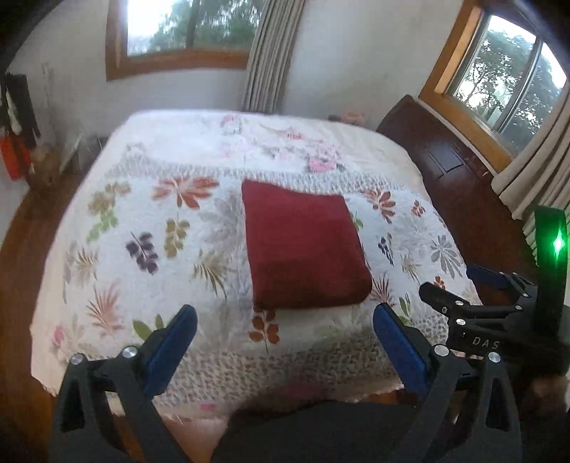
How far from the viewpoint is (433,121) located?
42.76 inches

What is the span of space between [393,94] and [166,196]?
2.026 meters

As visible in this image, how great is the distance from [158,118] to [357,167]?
1221mm

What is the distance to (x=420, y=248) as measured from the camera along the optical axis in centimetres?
63.1

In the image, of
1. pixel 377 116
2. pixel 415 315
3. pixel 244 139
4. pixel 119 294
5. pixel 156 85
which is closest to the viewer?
pixel 119 294

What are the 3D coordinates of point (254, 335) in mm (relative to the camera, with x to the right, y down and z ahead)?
(-54, 161, 357)

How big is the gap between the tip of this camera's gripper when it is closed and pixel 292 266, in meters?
0.275

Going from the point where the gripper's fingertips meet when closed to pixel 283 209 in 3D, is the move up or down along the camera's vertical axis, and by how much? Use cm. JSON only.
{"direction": "up", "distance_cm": 10.6}

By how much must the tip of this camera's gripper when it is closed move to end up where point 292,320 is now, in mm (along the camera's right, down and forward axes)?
(13, 103, 244)

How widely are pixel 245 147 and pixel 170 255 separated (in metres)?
0.779

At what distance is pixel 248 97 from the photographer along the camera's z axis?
152.7 cm

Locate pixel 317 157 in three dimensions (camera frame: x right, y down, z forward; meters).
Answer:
(0.161, -0.427, 1.033)

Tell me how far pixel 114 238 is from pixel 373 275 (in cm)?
55.9

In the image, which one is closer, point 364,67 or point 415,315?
point 415,315

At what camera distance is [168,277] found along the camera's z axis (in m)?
0.357

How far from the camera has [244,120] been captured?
3.683ft

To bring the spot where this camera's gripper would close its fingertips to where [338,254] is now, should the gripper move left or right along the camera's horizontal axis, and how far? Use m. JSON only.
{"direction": "right", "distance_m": 0.109}

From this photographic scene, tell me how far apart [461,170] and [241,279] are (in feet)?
4.388

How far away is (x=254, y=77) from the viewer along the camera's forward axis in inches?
54.15

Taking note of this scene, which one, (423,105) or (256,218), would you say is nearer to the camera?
(256,218)

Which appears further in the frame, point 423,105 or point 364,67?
point 364,67

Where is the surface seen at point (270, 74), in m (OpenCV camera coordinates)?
(-0.117, -1.356, 1.372)

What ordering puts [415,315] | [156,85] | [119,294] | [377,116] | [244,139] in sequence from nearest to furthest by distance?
[119,294]
[415,315]
[244,139]
[156,85]
[377,116]

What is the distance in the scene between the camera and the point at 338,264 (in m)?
0.428

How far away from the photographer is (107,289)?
0.944 ft

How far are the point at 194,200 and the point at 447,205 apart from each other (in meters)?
1.276

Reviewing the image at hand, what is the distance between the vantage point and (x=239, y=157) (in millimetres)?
929
